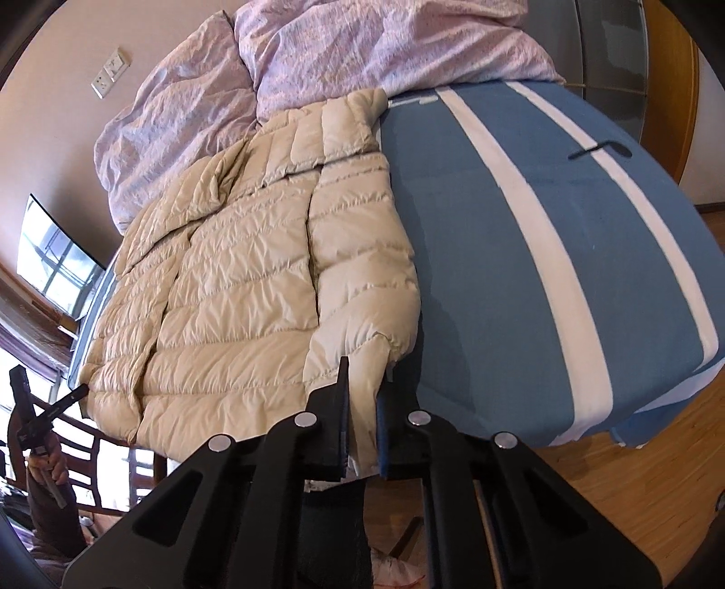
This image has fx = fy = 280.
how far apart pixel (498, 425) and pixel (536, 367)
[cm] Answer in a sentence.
As the crow flies, pixel (498, 425) to pixel (536, 367) is 4.1 cm.
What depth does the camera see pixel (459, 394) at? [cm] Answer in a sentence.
Along the camera's viewing axis, pixel (459, 394) is 14.6 cm out.
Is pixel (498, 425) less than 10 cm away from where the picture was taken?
no
